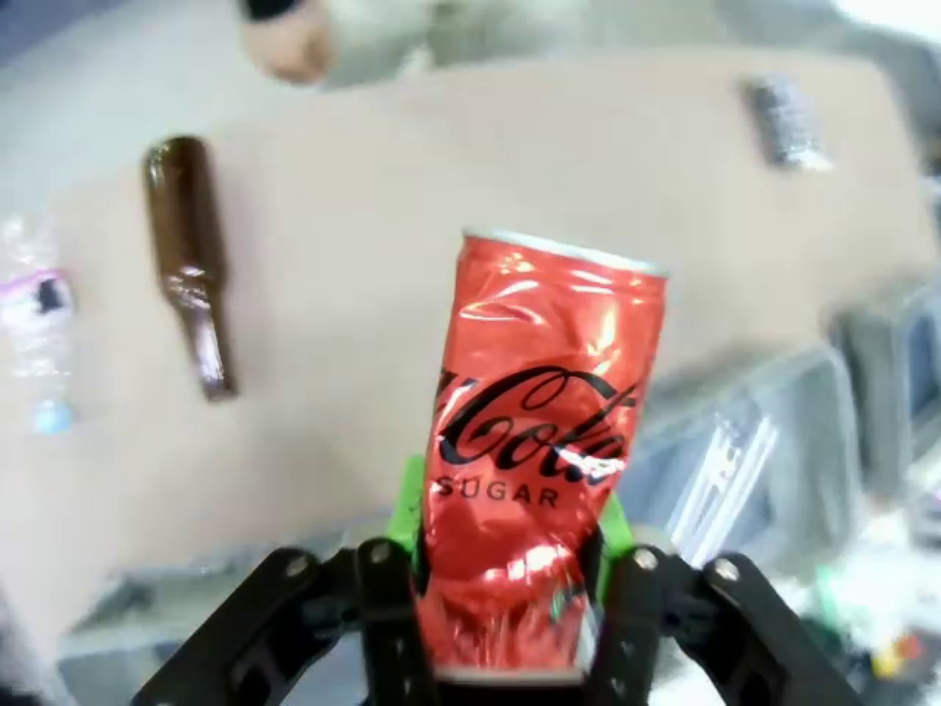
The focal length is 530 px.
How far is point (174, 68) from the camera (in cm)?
95.6
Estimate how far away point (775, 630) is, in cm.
8.0
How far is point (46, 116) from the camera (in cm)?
88.5
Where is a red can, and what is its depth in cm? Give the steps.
Position in the image: (544, 441)
Endpoints: (429, 443), (621, 474)
Span in the image = √((621 − 429)² + (474 − 443)²) = 194 px
True span ≈ 4.4 cm
Depth = focal length × true span ÷ span in the image = 530 × 4.4 ÷ 194 = 12.0 cm
